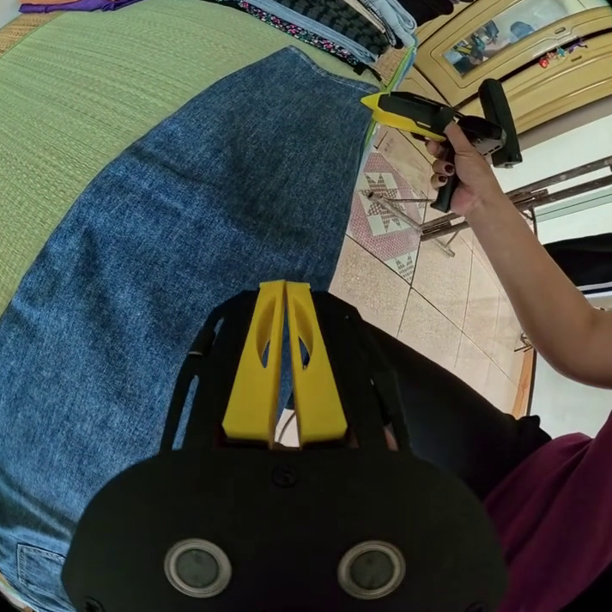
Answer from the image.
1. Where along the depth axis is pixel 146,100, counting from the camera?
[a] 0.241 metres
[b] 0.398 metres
a
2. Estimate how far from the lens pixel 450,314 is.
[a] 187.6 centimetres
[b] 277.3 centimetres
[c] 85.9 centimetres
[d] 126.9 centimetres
a
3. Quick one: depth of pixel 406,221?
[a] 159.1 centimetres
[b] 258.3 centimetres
a
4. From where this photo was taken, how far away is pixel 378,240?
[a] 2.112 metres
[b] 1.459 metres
b
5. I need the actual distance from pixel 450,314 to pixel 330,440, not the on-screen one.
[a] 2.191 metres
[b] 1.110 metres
a
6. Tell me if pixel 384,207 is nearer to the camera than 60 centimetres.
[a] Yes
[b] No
b
